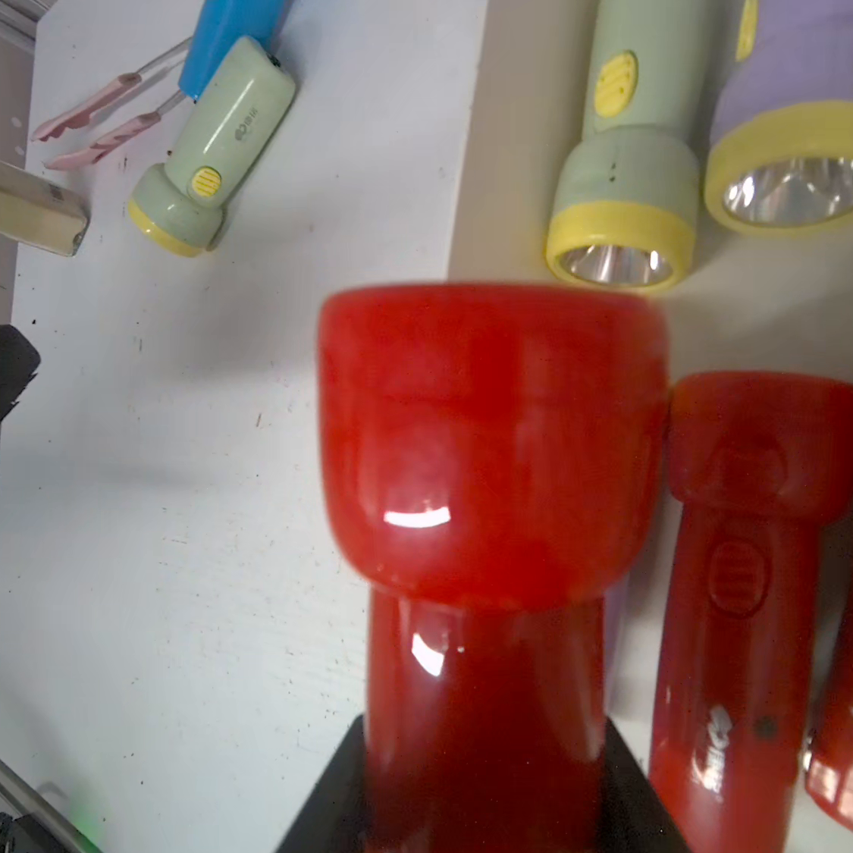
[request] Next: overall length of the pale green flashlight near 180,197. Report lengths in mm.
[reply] I'd put the pale green flashlight near 180,197 at 119 mm.
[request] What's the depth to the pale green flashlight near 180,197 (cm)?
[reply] Roughly 29.9 cm.
